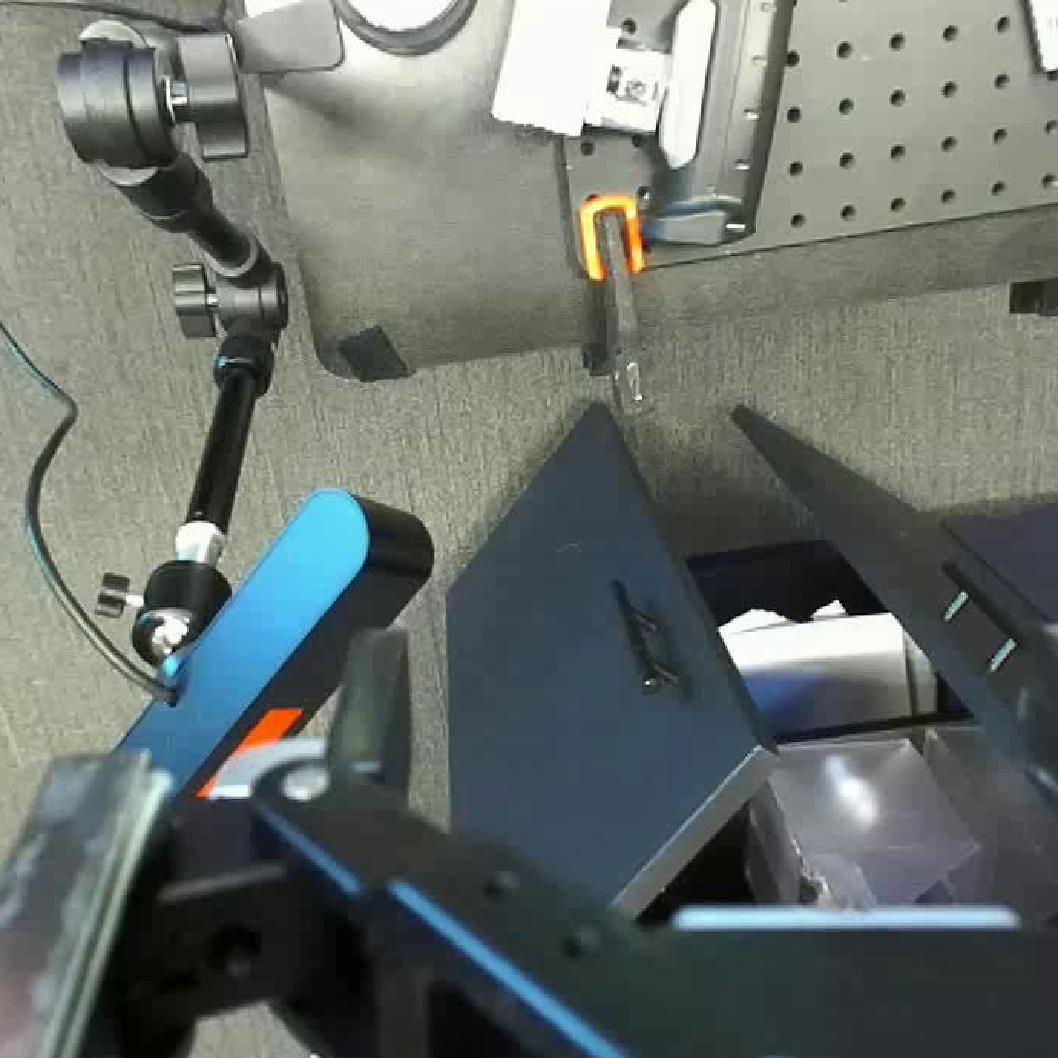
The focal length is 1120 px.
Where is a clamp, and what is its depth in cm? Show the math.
Position in the image: (612, 220)
Edges: (607, 195), (625, 413)
Span in the image = √((625 − 607)² + (413 − 195)²) = 219 px
Physical span ≈ 11.0 cm
Depth = focal length × physical span ÷ span in the image = 1120 × 11.0 ÷ 219 = 56.3 cm
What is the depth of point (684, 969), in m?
0.084
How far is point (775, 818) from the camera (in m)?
1.056
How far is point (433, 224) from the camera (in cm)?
58.2
